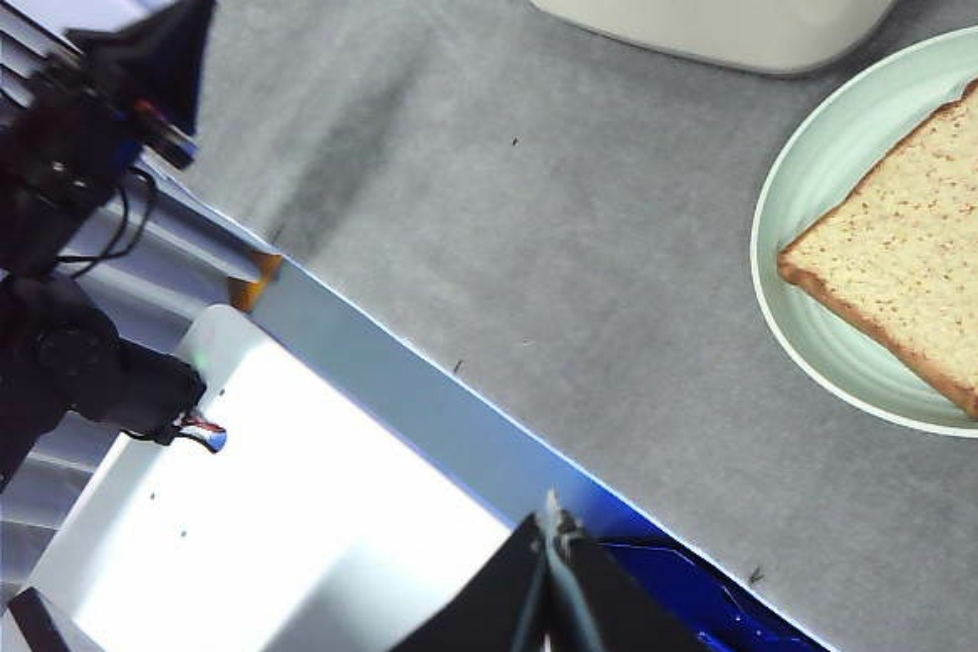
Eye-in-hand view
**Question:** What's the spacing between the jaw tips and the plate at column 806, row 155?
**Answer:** 31.2 cm

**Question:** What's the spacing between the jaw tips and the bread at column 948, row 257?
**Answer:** 27.6 cm

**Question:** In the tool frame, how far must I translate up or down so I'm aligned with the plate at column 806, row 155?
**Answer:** up by 4.3 cm

